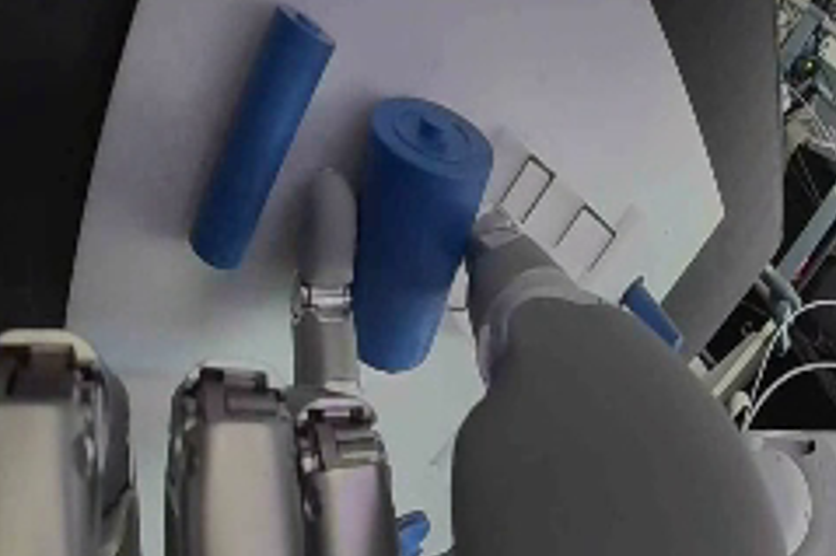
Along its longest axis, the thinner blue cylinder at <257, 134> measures 51 mm.
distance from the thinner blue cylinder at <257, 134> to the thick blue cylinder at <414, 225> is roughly 41 mm
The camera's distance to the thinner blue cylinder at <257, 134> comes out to 97 mm.
